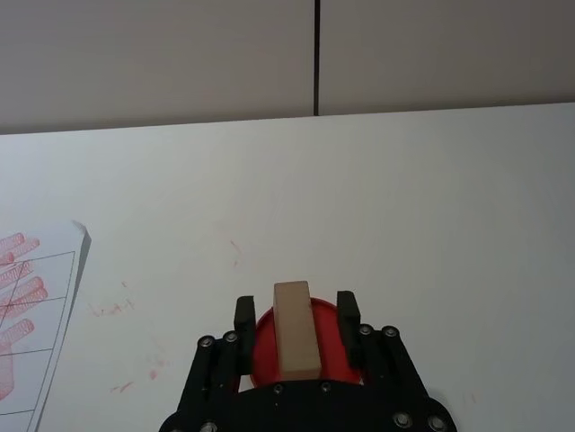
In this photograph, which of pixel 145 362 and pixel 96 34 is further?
pixel 96 34

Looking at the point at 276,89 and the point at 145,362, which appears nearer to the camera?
the point at 145,362

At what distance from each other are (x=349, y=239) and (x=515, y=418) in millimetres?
135

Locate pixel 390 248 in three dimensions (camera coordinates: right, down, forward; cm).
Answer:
(7.0, 2.2, 24.4)

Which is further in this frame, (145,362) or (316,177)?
(316,177)

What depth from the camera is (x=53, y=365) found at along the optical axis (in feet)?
0.700

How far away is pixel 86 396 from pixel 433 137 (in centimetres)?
30.5

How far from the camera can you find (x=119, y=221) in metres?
0.263

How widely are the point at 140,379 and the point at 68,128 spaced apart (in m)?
0.256

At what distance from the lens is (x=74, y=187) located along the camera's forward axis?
0.283 meters

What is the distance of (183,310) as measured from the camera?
0.746 feet

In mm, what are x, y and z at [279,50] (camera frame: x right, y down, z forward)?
(-7, -130, 278)

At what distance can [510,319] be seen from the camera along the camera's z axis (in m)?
0.216

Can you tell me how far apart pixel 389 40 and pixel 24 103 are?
12.76 inches

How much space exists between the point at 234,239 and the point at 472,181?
185 mm

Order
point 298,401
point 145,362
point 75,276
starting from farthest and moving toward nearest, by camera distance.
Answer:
point 75,276
point 145,362
point 298,401

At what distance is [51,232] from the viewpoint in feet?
0.854

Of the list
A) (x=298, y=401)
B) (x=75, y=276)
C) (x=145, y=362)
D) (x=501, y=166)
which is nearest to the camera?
(x=298, y=401)

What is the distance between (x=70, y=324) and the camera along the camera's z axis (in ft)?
0.740

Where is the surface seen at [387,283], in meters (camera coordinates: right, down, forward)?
(0.065, 0.044, 0.231)

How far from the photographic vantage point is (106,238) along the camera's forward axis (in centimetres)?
25.6

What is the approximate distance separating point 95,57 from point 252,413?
0.298 m

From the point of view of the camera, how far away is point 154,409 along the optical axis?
19.9 centimetres
